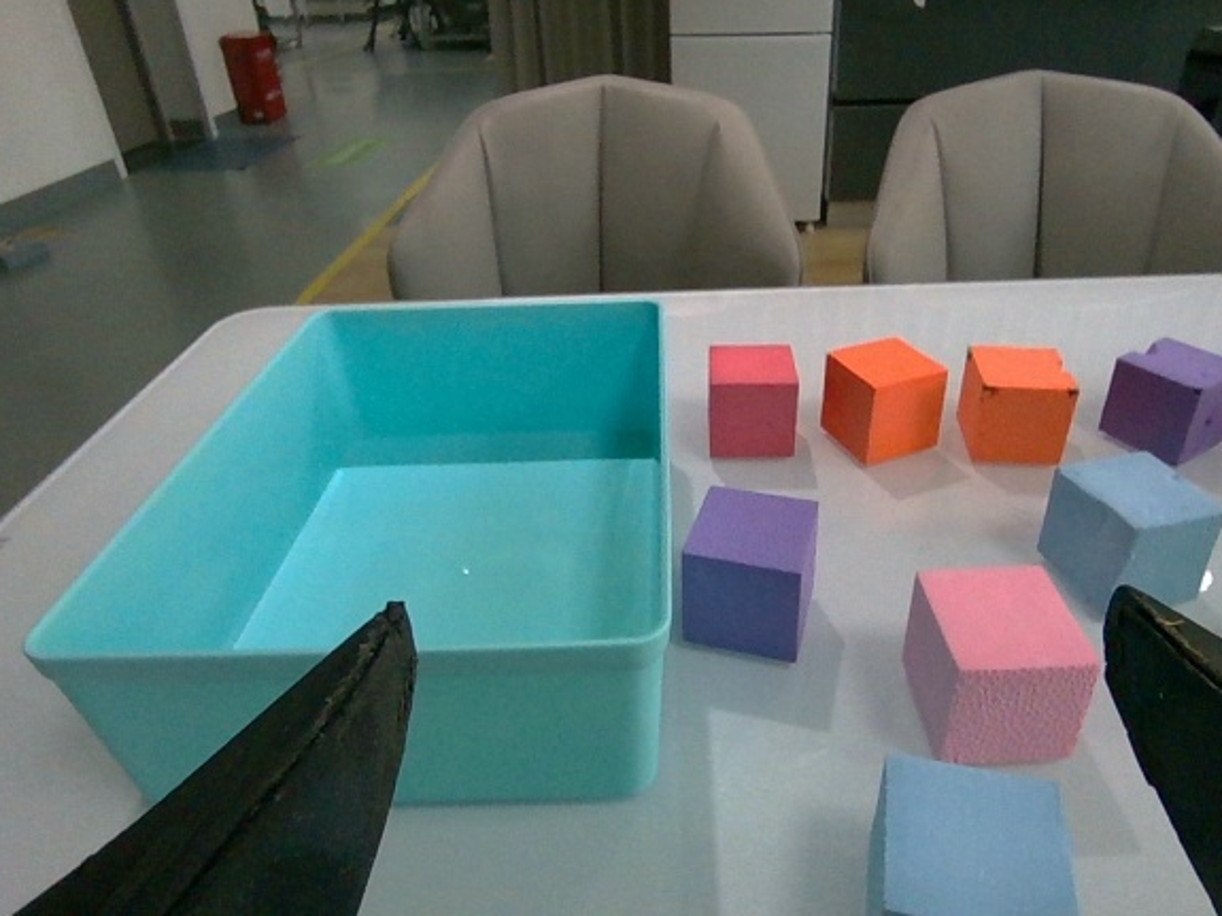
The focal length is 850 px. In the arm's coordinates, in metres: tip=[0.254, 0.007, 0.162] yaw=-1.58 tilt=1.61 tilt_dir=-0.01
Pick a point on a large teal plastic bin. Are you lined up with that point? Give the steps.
Large teal plastic bin: at (542, 713)
Going straight down, the gripper lands: below the image
Gap right in the image ≈ -0.047 m
Gap up in the image ≈ 0.151 m
Image right, in the arm's axes = (cos(yaw), sin(yaw)) = (cos(-1.58), sin(-1.58)) = (-0.009, -1.000)
Image up, in the arm's axes = (-sin(yaw), cos(yaw)) = (1.000, -0.009)
Move = gap right × image right + gap up × image up = -0.047 × (-0.009, -1.000) + 0.151 × (1.000, -0.009) = (0.151, 0.046) m
Target = tip + move = (0.254, 0.007) + (0.151, 0.046) = (0.405, 0.053) m
Distance to move = √(0.151² + 0.046²) = 0.158 m
Lined up (within 0.02 m)? 0.158 ≥ 0.02, so no
